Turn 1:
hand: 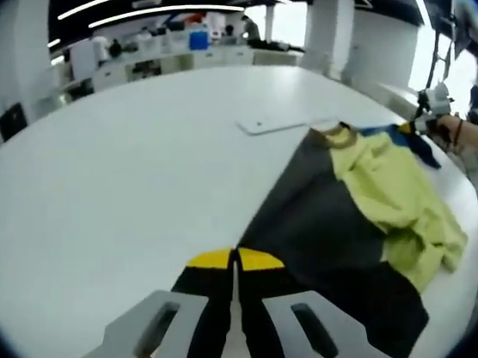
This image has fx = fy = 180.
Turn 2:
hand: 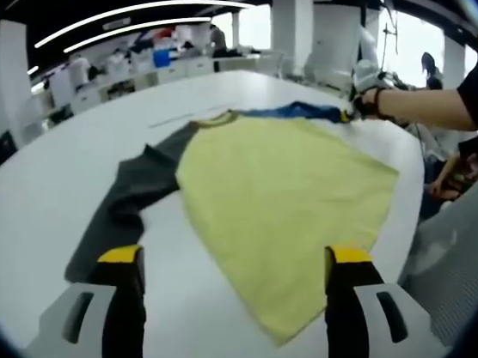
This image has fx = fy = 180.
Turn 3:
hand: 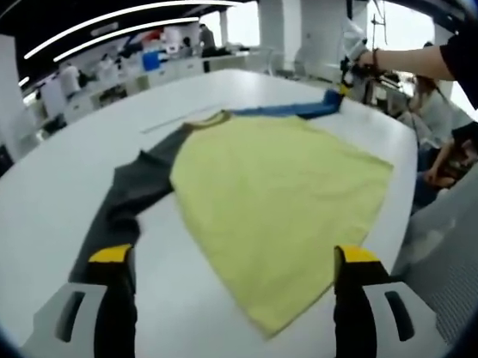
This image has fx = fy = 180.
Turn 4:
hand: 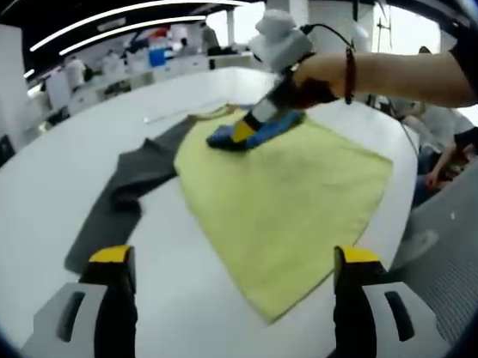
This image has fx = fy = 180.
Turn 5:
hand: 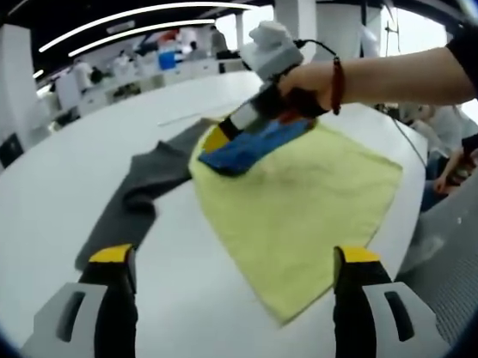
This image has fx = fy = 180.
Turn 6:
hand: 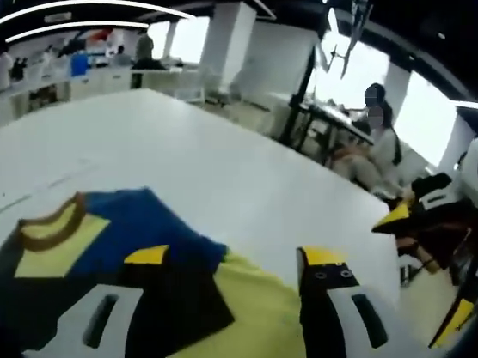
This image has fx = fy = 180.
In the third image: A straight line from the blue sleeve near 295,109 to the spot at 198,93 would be forty centimetres long.
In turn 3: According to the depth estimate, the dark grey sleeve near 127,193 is twenty-four centimetres from the camera.
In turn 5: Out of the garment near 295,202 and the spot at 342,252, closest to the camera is the spot at 342,252.
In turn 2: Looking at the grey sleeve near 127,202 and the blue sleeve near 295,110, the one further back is the blue sleeve.
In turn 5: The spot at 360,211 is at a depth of twenty-one centimetres.
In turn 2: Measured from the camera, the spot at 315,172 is twenty-eight centimetres away.
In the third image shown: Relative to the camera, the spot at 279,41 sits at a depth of three hundred twenty-nine centimetres.
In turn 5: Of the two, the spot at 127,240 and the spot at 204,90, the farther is the spot at 204,90.
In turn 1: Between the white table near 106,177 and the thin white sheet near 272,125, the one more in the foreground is the white table.
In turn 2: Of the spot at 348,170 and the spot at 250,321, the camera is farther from the spot at 348,170.
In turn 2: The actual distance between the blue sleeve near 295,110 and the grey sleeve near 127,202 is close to forty-five centimetres.
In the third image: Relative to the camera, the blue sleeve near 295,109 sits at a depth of forty-six centimetres.
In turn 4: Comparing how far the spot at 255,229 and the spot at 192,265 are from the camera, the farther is the spot at 255,229.
